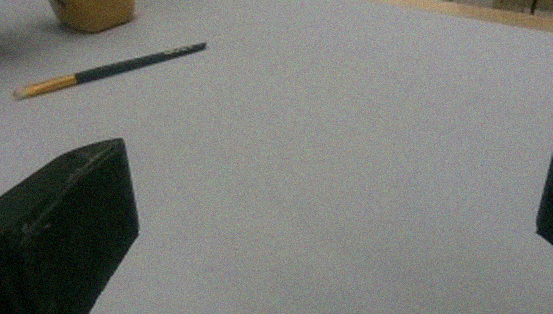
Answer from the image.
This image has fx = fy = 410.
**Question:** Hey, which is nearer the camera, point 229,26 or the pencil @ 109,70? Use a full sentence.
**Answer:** From the camera's viewpoint, the closer of point 229,26 and the pencil @ 109,70 is the pencil @ 109,70.

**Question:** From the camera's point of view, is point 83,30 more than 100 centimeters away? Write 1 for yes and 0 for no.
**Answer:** 0

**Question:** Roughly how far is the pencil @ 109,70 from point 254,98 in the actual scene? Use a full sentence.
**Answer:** The vector from the pencil @ 109,70 to point 254,98 has a length of 12.7 centimeters.

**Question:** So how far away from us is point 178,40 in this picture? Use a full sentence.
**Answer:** Seen from the camera, point 178,40 lies at a depth of 38.8 centimeters.

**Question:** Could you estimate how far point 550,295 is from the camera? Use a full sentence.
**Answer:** The camera is separated from point 550,295 by 15.1 centimeters.

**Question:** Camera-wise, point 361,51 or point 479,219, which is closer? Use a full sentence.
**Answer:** Looking at point 361,51 and point 479,219, what sits nearer the lens is point 479,219.

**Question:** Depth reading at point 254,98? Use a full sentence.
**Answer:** Measured from the camera, point 254,98 is 29.4 centimeters away.

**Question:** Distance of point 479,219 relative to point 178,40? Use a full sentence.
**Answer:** The segment joining point 178,40 and point 479,219 has a length of 30.9 centimeters.

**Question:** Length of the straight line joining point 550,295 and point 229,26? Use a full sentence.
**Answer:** Between point 550,295 and point 229,26, the distance is 34.9 centimeters.

